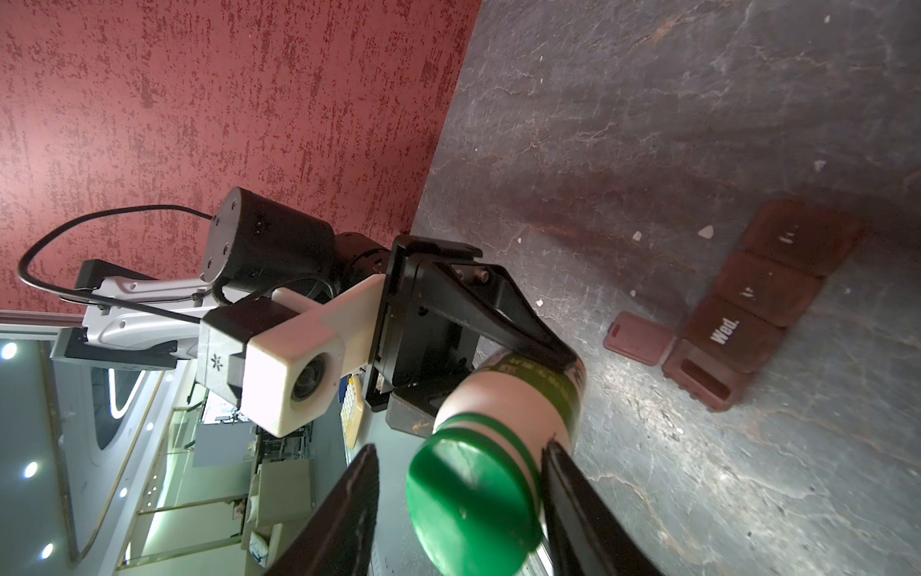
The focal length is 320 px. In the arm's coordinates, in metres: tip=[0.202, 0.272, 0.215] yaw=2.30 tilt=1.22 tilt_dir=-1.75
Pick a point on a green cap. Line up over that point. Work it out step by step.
Green cap: pixel (468, 493)
Where the gripper would land: (451, 464)
Offset right in the image ≈ 0.004 m
Offset up in the image ≈ -0.006 m
Image right, in the arm's axes = (cos(yaw), sin(yaw)) = (cos(2.30), sin(2.30)) = (-0.666, 0.746)
Image up, in the arm's axes = (-sin(yaw), cos(yaw)) = (-0.746, -0.666)
Move = offset right * image right + offset up * image up = 0.004 * (-0.666, 0.746) + (-0.006) * (-0.746, -0.666) = (0.002, 0.007) m
Goal = tip + move = (0.202, 0.272) + (0.002, 0.007) = (0.204, 0.279) m
Length of the move = sqrt(0.002^2 + 0.007^2) = 0.007 m
Already lined up (within 0.02 m)? 0.007 < 0.02, so yes
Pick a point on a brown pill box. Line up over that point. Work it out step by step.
Brown pill box: pixel (772, 291)
Where the gripper would land: (451, 464)
Offset right in the image ≈ 0.039 m
Offset up in the image ≈ 0.069 m
Image right, in the arm's axes = (cos(yaw), sin(yaw)) = (cos(2.30), sin(2.30)) = (-0.666, 0.746)
Image up, in the arm's axes = (-sin(yaw), cos(yaw)) = (-0.746, -0.666)
Move = offset right * image right + offset up * image up = 0.039 * (-0.666, 0.746) + 0.069 * (-0.746, -0.666) = (-0.077, -0.017) m
Goal = tip + move = (0.202, 0.272) + (-0.077, -0.017) = (0.125, 0.255) m
Length of the move = sqrt((-0.077)^2 + (-0.017)^2) = 0.079 m
Already lined up (within 0.02 m)? 0.079 >= 0.02, so no
